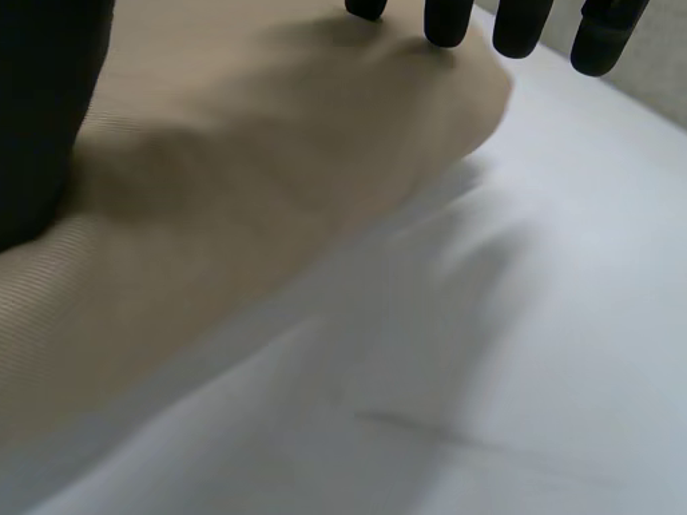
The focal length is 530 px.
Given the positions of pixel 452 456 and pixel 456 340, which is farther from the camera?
pixel 456 340

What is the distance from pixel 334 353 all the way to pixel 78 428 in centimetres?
6.7

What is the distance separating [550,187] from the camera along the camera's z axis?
11.11 inches

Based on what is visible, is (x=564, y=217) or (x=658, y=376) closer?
(x=658, y=376)

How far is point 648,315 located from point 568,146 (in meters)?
0.155

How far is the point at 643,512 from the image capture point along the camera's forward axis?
14.8 centimetres

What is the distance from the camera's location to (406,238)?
203 mm

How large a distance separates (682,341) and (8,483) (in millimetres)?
235

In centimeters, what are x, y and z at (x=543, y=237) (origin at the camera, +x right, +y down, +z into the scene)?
(9.2, -0.9, 24.0)

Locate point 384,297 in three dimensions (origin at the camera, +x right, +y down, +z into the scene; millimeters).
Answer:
(14, 13, 176)

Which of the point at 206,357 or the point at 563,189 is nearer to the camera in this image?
the point at 206,357

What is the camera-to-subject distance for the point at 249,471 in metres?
0.120

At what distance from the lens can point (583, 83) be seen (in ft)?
1.618

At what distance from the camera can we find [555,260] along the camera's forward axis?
0.229 metres

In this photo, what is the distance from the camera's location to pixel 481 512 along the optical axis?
0.132m

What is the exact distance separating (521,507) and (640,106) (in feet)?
1.666

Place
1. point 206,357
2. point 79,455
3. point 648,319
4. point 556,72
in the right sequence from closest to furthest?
point 79,455 < point 206,357 < point 648,319 < point 556,72

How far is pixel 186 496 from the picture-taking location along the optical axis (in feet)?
0.366

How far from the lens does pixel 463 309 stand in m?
0.185

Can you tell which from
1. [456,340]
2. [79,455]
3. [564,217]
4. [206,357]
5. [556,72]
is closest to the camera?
[79,455]

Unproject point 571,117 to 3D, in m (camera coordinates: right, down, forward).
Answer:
(0.174, -0.107, 0.394)

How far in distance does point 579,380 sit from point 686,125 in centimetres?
44.9

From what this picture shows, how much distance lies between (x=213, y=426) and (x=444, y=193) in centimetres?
15.2
